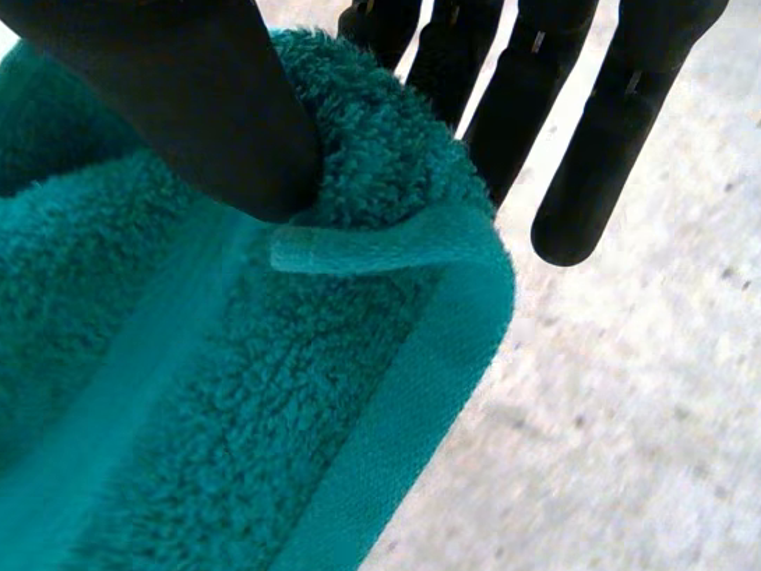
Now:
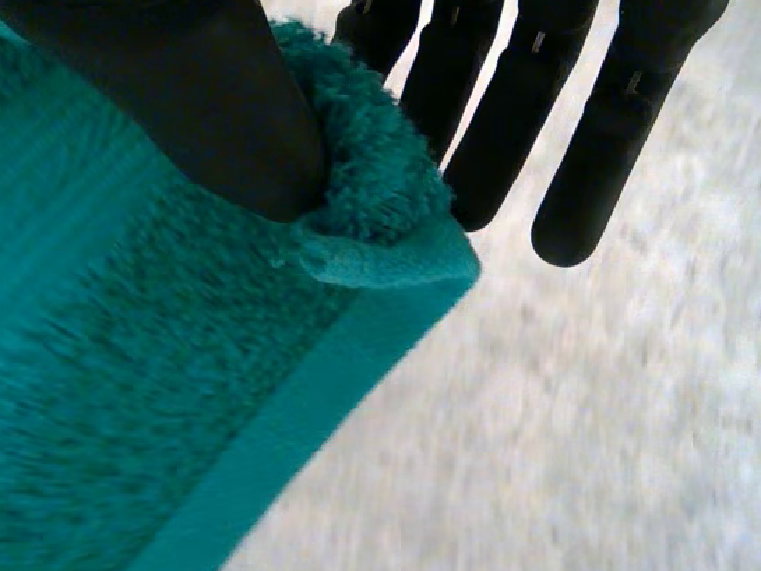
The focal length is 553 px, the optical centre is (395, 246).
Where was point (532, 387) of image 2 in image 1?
[702, 494]
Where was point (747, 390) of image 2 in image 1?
out of view
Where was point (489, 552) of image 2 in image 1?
out of view
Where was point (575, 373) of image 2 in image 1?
[748, 475]
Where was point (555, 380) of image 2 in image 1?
[726, 485]
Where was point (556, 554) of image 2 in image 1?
out of view
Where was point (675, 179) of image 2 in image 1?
out of view
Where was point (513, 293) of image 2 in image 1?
[663, 392]
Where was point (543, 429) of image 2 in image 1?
[723, 542]
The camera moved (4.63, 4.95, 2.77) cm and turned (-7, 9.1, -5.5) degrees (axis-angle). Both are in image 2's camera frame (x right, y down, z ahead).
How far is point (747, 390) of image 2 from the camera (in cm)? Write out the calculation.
Match in image 1: out of view, so can't triangulate
Depth by eye ≈ 61.0 cm
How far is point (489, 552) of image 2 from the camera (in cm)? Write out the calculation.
Match in image 1: out of view, so can't triangulate
Depth by eye ≈ 50.7 cm
